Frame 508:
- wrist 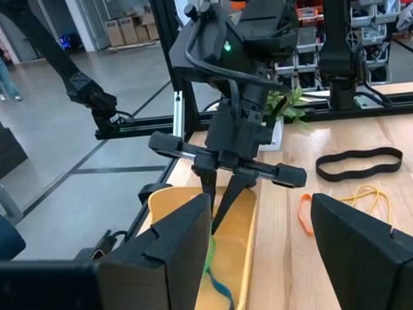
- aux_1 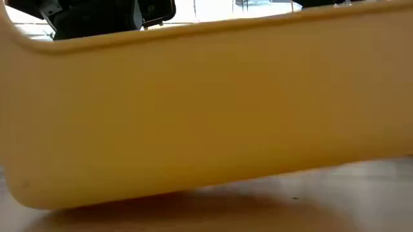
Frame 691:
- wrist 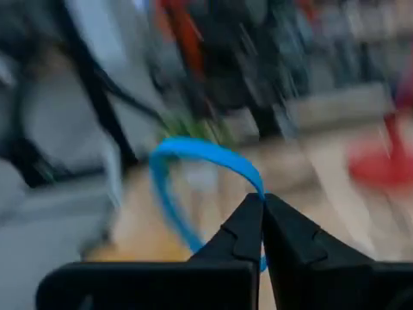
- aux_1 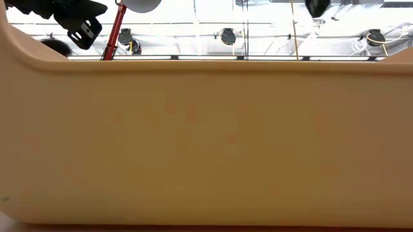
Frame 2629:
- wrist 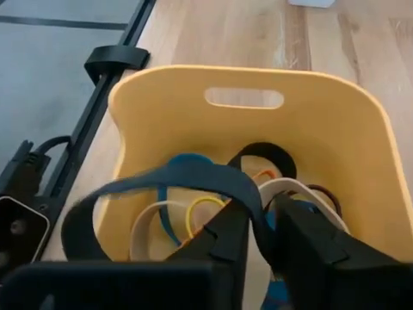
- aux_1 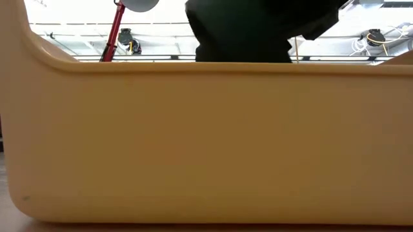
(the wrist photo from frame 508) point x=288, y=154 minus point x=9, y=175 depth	-2.1 m
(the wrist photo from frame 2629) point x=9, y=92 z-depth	1.5 m
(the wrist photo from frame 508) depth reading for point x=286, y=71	2.1 m
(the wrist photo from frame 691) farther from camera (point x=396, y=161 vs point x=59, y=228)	Point x=59, y=228
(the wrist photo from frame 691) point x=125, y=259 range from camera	0.4 m
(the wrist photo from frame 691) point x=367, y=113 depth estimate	0.7 m
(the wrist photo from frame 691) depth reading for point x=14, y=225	2.1 m
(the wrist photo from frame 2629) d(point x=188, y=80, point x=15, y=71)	1.7 m
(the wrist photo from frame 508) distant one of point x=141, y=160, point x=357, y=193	Point x=141, y=160
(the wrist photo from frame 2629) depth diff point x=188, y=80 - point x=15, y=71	-1.4 m
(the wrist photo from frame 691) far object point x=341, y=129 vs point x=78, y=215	Point x=78, y=215
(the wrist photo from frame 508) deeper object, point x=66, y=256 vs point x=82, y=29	Point x=82, y=29
